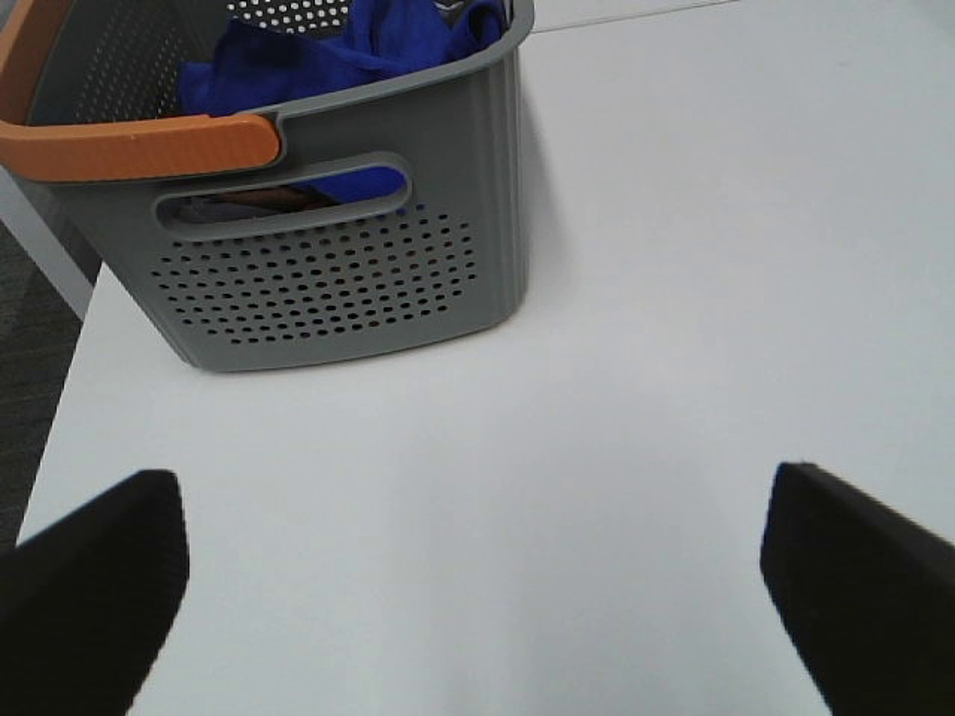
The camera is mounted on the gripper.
Pushing the orange handle from its right side in the image, would it travel toward the edge or the middle of the photo?
(1) the middle
(2) the edge
-> (2) the edge
If this photo were flipped top-to-bottom, on which side of centre would the orange handle be: right or left?
(1) right
(2) left
-> (2) left
